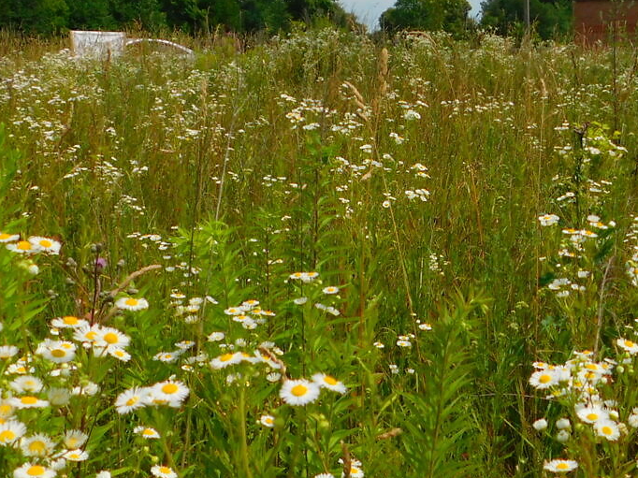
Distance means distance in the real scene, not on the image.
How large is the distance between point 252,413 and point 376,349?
353 millimetres

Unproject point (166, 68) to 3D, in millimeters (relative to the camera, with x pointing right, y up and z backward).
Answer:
(-1682, 1914, -9105)

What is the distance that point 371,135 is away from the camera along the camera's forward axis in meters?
4.41

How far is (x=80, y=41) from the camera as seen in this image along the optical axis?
13.3 meters

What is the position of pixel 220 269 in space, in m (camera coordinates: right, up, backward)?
(-0.29, -0.09, -2.45)

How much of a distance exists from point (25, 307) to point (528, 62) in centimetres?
681

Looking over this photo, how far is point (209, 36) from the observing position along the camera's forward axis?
10.9m

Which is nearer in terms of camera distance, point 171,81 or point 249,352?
point 249,352

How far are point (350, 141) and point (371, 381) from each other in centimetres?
281

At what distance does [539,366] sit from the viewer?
6.54ft

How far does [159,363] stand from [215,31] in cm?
935

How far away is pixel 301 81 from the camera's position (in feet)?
26.6

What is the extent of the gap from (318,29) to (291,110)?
4.41 metres

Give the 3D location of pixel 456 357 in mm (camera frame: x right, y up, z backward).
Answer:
(307, -261, -1754)

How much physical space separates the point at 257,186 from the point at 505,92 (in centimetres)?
317

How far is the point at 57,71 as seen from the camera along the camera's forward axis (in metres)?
8.61

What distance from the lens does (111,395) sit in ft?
8.10

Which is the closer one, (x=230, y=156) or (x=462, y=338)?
(x=462, y=338)

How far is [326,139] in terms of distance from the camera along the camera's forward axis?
14.4 ft

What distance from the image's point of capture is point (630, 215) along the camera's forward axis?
3368 millimetres

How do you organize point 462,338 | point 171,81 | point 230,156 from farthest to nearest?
point 171,81 > point 230,156 > point 462,338

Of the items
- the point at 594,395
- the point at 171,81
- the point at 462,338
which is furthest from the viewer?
the point at 171,81

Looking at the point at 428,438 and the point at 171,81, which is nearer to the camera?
the point at 428,438
